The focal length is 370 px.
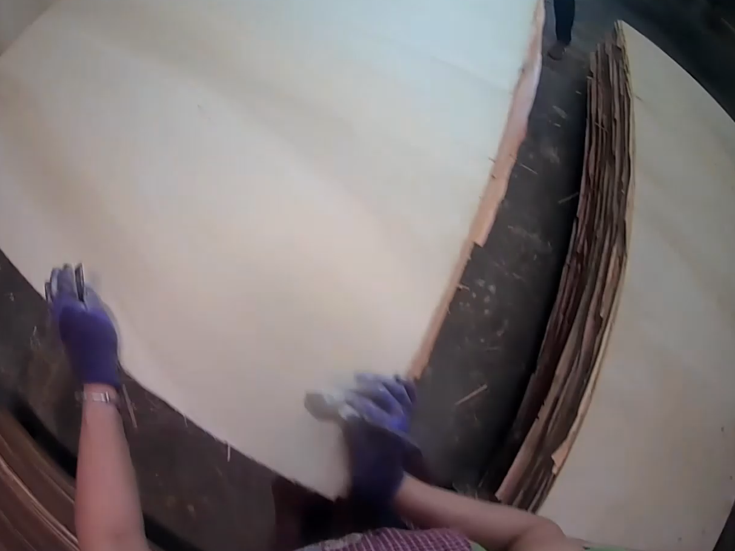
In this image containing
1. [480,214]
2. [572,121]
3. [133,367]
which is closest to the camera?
[133,367]

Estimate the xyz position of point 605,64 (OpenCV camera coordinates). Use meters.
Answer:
(1.340, -1.095, 1.471)

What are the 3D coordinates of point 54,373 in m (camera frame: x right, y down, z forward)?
(-1.374, 0.472, 1.185)

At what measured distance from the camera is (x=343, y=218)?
0.450 m

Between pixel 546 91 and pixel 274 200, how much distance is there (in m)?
2.046

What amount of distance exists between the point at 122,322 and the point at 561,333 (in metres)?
1.237

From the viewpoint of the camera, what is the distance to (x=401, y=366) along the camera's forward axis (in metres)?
0.420

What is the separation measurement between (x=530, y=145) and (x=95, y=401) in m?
1.978

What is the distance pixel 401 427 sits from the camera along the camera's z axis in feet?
1.176

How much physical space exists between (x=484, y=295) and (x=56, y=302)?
1384 millimetres

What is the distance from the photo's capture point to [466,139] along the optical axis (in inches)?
21.87

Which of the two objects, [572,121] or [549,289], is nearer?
[549,289]

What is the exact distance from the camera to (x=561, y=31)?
72.22 inches

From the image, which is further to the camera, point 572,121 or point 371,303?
point 572,121

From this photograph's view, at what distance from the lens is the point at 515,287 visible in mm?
1436

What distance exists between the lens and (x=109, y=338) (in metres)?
0.368

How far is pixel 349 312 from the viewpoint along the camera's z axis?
1.366ft

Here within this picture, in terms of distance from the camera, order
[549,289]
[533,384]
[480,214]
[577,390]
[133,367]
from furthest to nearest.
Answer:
[549,289], [533,384], [577,390], [480,214], [133,367]

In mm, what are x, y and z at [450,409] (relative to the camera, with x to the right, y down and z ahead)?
(341, 532, 1400)

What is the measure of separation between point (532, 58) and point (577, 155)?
131.6cm

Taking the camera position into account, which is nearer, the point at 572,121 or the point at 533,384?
the point at 533,384

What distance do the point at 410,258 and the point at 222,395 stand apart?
0.272 meters

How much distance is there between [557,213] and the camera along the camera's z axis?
1.557 metres
